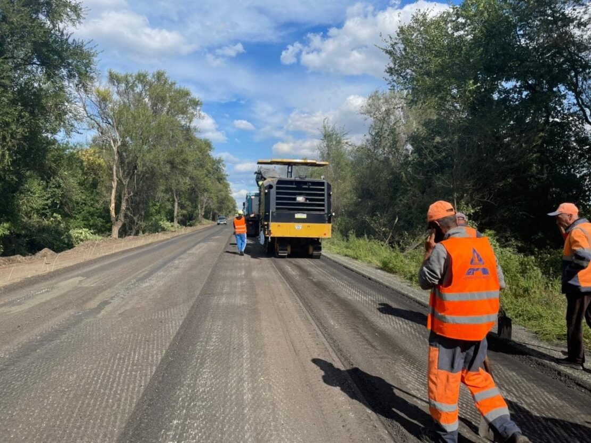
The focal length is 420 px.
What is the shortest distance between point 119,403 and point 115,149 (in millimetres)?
32580

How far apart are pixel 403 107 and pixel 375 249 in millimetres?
9718

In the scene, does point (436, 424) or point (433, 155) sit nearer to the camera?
point (436, 424)

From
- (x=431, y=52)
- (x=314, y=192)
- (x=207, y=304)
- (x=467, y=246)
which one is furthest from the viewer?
(x=431, y=52)

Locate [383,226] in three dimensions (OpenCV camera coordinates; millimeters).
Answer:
(4737, 288, 22859)

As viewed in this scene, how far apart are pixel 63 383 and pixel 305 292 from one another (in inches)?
217

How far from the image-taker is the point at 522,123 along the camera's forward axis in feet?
52.0

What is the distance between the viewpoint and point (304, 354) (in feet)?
16.7

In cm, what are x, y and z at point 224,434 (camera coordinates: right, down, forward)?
(-54, 163, 324)

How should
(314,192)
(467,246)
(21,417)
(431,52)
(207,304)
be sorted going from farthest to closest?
(431,52) → (314,192) → (207,304) → (21,417) → (467,246)

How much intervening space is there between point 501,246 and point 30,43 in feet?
64.6

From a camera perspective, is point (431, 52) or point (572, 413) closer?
point (572, 413)

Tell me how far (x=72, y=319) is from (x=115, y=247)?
716 inches

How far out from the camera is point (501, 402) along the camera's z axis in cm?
303

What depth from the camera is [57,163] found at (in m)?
21.5

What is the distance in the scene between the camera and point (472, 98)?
17.9 meters

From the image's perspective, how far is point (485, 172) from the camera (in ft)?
52.2

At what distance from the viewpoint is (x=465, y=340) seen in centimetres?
299

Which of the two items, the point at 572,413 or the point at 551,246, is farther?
the point at 551,246

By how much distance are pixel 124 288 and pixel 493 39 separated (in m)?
16.8

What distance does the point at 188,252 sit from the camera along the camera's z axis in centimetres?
1811

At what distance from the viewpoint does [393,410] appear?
3666 millimetres

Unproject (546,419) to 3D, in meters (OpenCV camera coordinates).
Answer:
(2.11, 1.66, 3.55)
